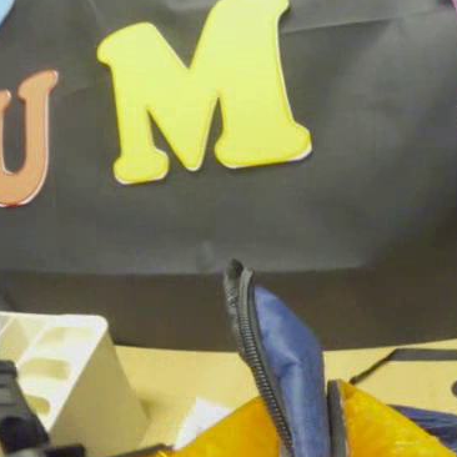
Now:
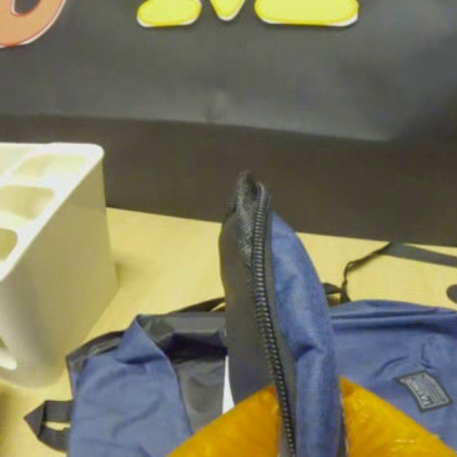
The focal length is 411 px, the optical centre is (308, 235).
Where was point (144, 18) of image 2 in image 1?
[121, 175]
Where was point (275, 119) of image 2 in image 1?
[261, 259]
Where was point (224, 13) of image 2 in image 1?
[189, 163]
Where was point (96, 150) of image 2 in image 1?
[101, 321]
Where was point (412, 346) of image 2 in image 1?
out of view
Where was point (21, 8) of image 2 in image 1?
[11, 166]
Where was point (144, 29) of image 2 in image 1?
[124, 186]
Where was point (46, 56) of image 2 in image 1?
[45, 214]
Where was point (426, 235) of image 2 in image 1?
[430, 333]
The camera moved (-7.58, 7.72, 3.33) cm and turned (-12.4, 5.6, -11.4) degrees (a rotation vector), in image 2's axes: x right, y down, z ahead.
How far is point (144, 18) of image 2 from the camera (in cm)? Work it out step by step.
Match in image 1: (121, 175)
Lens distortion: too large to triangulate
Depth ≈ 54.1 cm
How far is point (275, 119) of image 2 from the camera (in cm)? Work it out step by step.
Match in image 1: (261, 259)
Lens distortion: too large to triangulate
Depth ≈ 56.4 cm
